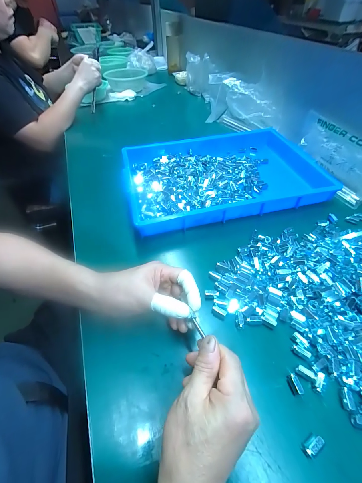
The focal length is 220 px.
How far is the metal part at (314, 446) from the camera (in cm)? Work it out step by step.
Endpoints: (321, 436), (305, 455)
Physical span ≈ 2.5 cm
Apparent span = √((321 − 305)² + (455 − 436)²) = 25 px
Depth = focal length × physical span ÷ apparent span = 220 × 2.5 ÷ 25 = 22.0 cm
